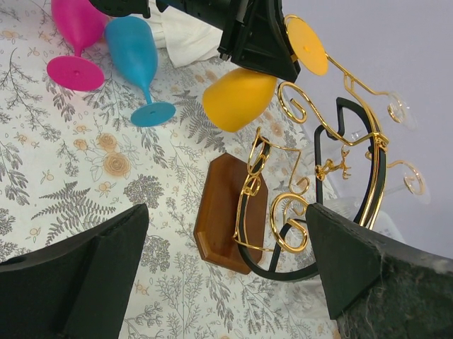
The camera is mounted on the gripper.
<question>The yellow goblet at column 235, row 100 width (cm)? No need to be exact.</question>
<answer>7 cm.</answer>
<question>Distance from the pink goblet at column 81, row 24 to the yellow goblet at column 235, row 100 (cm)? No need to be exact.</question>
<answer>27 cm.</answer>
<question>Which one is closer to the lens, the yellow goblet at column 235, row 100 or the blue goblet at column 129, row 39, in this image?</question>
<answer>The yellow goblet.</answer>
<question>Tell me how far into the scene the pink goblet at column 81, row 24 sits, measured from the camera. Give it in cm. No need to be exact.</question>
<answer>42 cm.</answer>
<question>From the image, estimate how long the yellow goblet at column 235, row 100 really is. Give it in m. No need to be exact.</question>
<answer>0.11 m.</answer>
